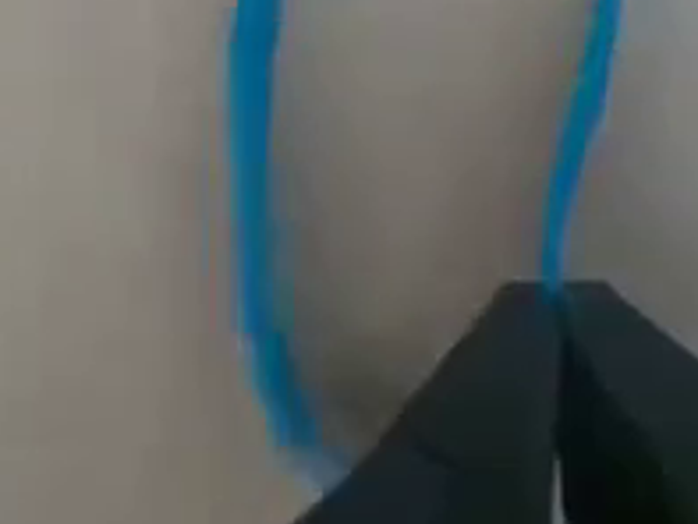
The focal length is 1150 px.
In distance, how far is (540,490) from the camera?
2.81 inches

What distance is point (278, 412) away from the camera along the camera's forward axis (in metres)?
0.112

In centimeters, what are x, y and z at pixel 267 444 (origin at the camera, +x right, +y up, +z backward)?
(-0.8, -1.7, -11.4)

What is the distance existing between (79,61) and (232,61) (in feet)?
0.049

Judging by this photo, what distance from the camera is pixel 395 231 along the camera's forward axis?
109 millimetres

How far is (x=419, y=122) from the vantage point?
108mm

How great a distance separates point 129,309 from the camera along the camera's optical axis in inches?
4.48

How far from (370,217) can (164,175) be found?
2.0 cm

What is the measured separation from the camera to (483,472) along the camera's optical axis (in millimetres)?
73

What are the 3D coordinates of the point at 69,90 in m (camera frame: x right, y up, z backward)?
(-0.027, 0.017, -0.112)

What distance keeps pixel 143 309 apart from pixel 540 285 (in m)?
0.038

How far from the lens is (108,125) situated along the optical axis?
11.2 centimetres

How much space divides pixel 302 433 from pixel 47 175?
35 mm

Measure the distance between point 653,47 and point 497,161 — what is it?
18mm

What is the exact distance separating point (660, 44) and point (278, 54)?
3.6 centimetres

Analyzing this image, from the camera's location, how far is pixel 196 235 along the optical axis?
0.367 ft

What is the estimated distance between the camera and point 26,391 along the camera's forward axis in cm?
11.6

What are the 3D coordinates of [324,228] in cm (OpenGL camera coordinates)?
(-0.2, 0.3, -11.0)
